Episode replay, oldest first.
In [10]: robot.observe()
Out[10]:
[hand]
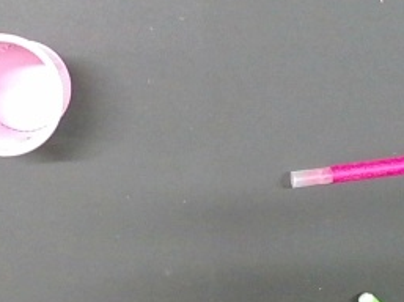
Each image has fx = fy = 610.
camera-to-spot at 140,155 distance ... 55.9 cm
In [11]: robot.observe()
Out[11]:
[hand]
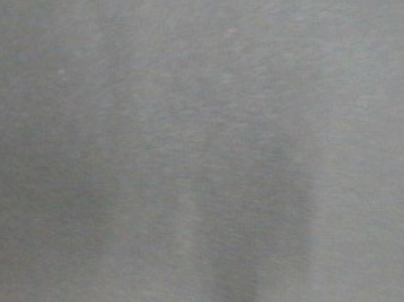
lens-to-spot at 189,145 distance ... 15.9 cm
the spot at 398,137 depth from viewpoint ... 16.9 cm
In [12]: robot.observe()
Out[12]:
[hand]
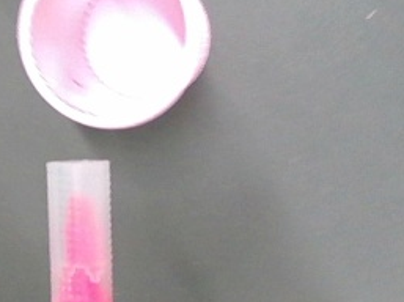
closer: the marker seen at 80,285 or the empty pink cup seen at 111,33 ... the marker
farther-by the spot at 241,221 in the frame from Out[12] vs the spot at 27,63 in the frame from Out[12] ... 10.5 cm
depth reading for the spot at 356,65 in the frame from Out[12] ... 38.6 cm
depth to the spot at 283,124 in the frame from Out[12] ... 39.6 cm
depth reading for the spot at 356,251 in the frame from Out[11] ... 16.7 cm
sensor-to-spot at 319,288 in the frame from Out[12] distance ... 41.2 cm
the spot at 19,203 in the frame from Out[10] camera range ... 55.5 cm
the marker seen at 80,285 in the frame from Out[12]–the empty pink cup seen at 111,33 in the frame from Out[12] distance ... 27.3 cm
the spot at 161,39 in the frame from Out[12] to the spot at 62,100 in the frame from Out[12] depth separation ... 7.8 cm
